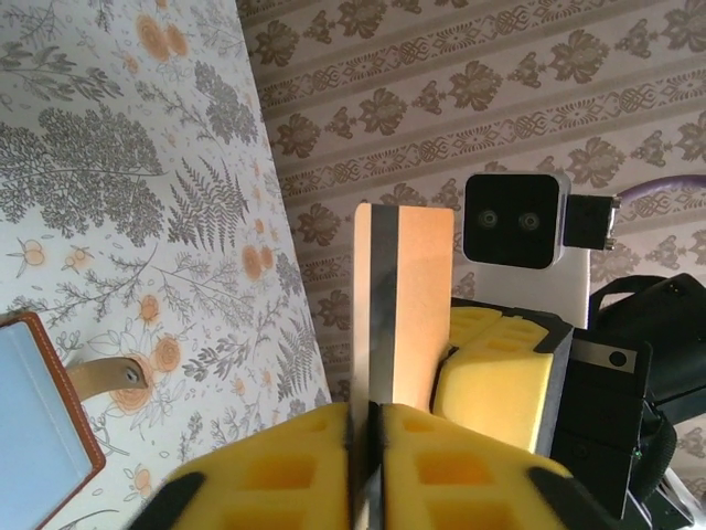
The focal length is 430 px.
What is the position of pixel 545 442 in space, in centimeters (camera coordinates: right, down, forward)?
(6.0, 5.6, 13.5)

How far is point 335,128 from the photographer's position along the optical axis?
0.651m

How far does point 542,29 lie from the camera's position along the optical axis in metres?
0.564

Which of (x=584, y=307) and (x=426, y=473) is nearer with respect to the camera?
(x=426, y=473)

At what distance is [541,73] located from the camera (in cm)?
57.2

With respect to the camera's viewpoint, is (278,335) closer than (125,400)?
No

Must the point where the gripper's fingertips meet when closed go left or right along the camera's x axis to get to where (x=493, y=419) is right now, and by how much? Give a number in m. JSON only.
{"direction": "right", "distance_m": 0.037}

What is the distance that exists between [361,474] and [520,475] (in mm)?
32

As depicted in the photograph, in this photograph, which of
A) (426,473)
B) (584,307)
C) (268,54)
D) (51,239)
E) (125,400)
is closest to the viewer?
(426,473)

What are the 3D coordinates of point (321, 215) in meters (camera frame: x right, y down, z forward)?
(-0.055, -0.078, 0.676)

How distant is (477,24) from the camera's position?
58.2cm

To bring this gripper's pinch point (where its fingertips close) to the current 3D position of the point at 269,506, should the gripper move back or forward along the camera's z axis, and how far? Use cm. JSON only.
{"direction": "back", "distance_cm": 3.6}

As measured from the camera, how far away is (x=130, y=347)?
0.302 metres

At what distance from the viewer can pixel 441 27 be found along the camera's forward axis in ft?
1.946

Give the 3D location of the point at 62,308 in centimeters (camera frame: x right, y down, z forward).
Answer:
(-17.7, 2.6, 25.6)

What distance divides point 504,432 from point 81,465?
246 millimetres

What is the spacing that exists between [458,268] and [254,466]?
58.6cm

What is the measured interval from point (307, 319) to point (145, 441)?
1.093 feet

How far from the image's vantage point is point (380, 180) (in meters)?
0.645

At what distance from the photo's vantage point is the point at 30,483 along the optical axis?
0.707 feet

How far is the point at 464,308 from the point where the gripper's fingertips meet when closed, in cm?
9.3

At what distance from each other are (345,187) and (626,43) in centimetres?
41.3

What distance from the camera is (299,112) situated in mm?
660

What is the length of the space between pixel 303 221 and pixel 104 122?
0.385 m

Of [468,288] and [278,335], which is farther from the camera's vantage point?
[468,288]

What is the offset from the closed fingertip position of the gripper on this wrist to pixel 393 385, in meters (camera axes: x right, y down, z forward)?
(0.006, -0.007, 0.003)

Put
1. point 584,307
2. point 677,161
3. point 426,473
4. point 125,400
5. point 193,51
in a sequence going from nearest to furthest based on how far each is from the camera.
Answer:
point 426,473
point 584,307
point 125,400
point 193,51
point 677,161
